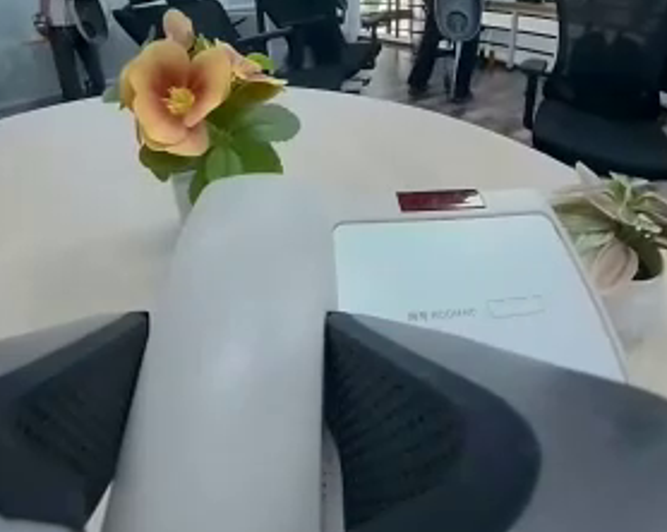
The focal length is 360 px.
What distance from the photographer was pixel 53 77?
9.774 feet

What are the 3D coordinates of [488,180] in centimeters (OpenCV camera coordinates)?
(14.6, -7.2, 33.4)

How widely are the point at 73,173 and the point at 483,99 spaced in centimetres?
300.8

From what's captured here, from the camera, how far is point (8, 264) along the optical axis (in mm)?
209

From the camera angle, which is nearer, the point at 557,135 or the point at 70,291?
the point at 70,291

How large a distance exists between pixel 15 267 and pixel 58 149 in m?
0.240

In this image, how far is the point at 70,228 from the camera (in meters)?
0.248

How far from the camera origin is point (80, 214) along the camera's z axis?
10.30 inches

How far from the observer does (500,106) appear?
2546 millimetres

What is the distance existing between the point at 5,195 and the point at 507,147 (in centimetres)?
54.5

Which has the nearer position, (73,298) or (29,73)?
(73,298)

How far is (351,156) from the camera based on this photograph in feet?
1.185

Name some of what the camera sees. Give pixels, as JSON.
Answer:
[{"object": "handset", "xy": [231, 250]}]

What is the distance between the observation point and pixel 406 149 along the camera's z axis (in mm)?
375

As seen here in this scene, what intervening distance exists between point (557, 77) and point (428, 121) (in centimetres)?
125.2

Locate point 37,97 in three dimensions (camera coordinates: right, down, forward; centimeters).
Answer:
(-344.9, -177.8, 299.7)

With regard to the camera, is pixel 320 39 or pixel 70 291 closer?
pixel 70 291

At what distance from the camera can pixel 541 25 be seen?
304.6 cm
